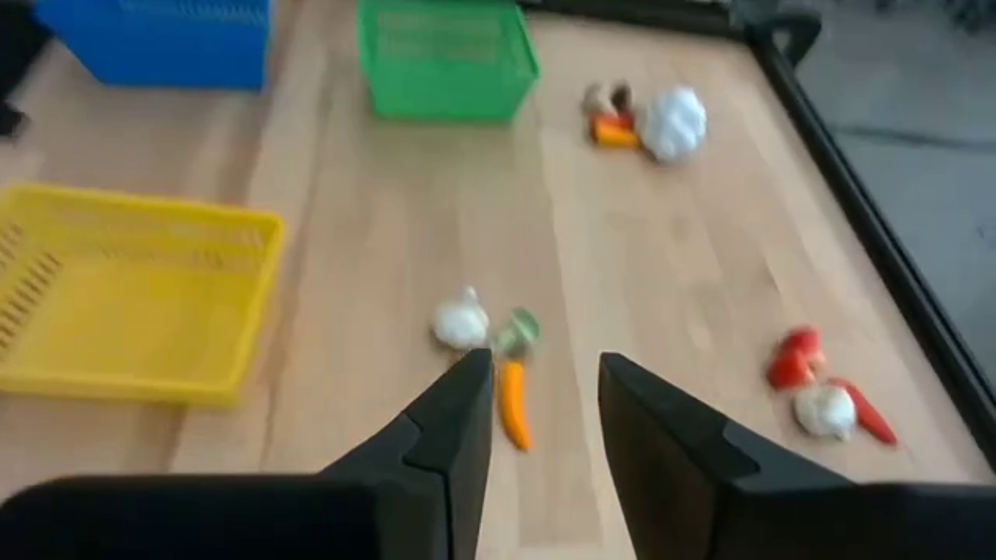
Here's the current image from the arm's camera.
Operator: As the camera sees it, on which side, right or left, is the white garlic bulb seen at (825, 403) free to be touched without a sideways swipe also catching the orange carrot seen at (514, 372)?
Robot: Right
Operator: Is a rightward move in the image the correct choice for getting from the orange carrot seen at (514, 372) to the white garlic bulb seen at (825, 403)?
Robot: Yes
